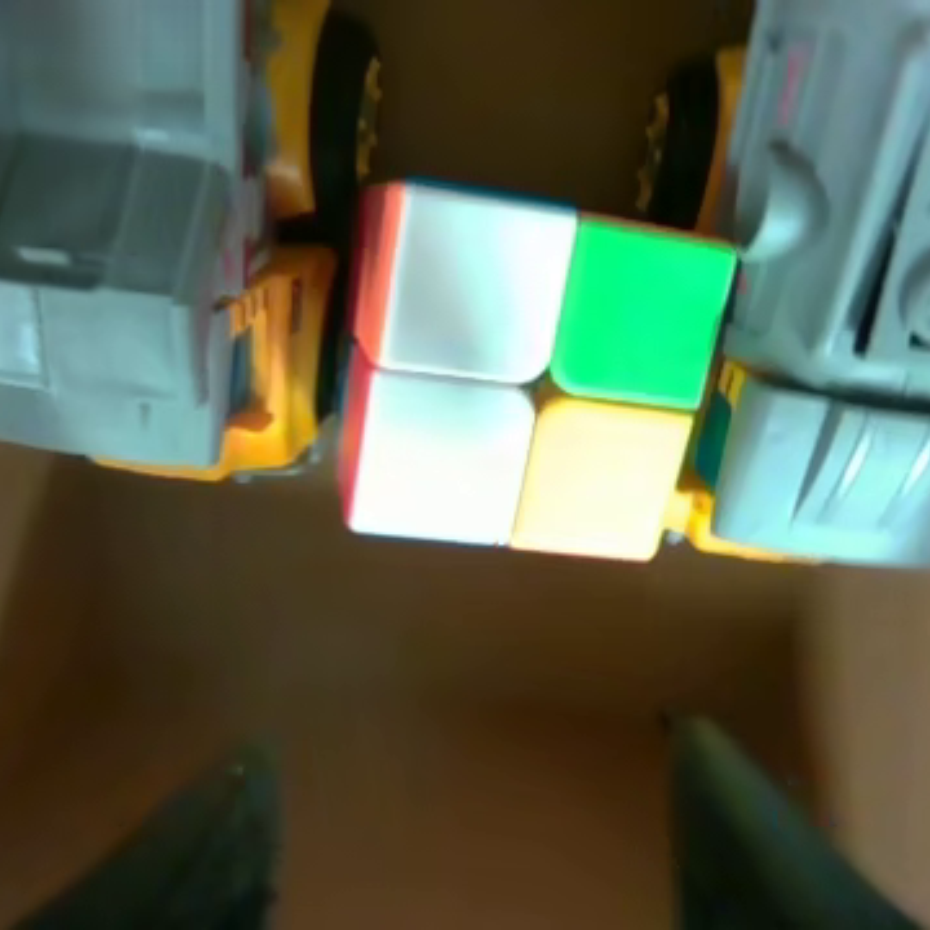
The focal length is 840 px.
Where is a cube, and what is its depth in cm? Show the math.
Pixel: (608, 448)
Opposite edges: (527, 464), (674, 495)
Size in the image = sqrt((674 - 527)^2 + (495 - 464)^2) = 150 px
Physical size: about 2.3 cm
Distance = focal length * physical size / size in the image = 840 * 2.3 / 150 = 12.9 cm
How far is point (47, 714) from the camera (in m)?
0.203
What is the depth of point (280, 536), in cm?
21.4
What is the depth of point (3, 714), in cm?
18.2
